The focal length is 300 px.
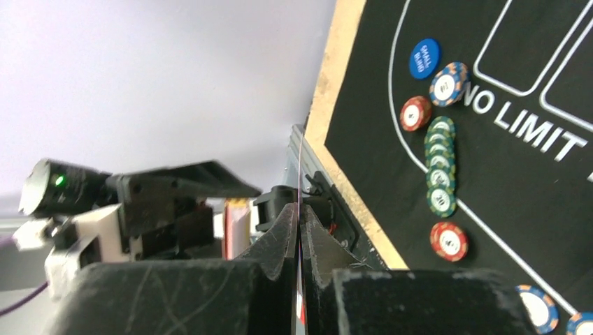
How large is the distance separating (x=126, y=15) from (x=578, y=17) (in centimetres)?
66.1

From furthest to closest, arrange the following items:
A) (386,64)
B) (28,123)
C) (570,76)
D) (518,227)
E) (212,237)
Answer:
(28,123)
(386,64)
(212,237)
(518,227)
(570,76)

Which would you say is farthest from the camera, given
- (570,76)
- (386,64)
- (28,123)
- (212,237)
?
(28,123)

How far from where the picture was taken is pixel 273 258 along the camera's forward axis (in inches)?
3.17

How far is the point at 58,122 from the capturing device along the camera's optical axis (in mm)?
641

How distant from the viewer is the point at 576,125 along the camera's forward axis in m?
0.237

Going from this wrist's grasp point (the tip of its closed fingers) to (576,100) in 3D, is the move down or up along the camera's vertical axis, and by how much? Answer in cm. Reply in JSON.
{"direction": "up", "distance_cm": 8.2}

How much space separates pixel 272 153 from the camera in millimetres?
864

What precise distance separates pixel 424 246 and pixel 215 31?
564 mm

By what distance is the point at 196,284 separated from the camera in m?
0.032

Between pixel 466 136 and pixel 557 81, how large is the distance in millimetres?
95

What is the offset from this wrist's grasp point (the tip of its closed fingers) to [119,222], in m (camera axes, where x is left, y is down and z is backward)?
(0.165, 0.021, -0.128)

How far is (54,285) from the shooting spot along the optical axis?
0.793 feet

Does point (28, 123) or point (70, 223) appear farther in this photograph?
point (28, 123)

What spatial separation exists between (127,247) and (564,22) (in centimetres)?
42.7

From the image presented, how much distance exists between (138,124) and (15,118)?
0.223m

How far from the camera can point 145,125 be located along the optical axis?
0.703 meters

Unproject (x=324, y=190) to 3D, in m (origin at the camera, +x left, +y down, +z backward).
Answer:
(-0.046, 0.040, -0.637)

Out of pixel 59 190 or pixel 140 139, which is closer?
pixel 59 190

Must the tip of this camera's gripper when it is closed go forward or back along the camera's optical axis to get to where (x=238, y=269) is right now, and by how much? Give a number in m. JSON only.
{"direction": "back", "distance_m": 0.114}

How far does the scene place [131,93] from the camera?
0.649 m

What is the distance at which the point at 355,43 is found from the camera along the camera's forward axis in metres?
0.535

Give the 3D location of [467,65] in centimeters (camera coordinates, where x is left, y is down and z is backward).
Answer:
(-18.0, -11.5, -32.8)

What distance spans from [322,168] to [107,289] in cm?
63.9

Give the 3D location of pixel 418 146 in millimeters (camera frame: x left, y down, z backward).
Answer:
(-153, -33, -399)

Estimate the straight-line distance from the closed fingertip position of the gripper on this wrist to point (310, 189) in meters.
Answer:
0.549

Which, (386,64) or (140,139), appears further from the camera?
(140,139)
